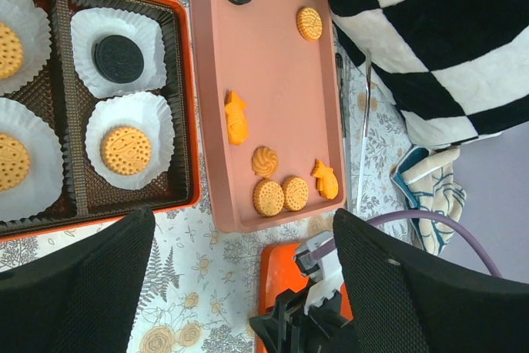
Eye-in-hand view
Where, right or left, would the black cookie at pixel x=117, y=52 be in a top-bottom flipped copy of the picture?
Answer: left
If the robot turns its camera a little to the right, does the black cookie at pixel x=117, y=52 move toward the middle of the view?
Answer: no
